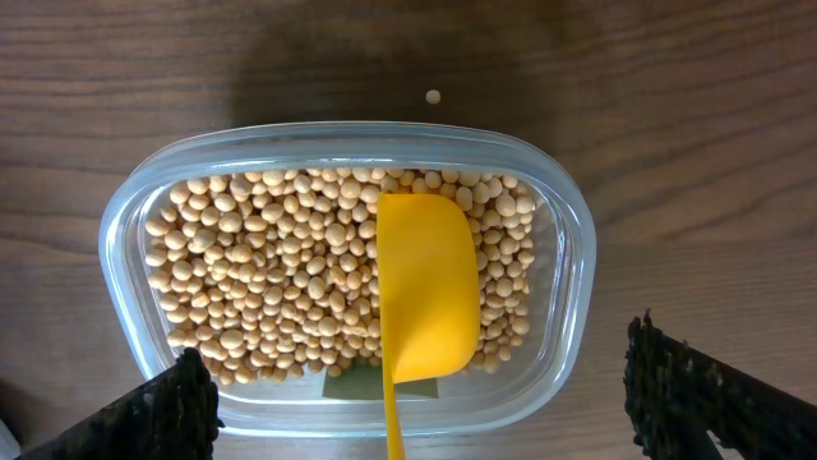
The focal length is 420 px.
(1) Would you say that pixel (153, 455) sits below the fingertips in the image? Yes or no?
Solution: Yes
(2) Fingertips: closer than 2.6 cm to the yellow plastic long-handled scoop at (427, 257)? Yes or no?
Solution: No
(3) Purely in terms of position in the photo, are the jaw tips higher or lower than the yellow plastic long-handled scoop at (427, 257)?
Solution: Lower
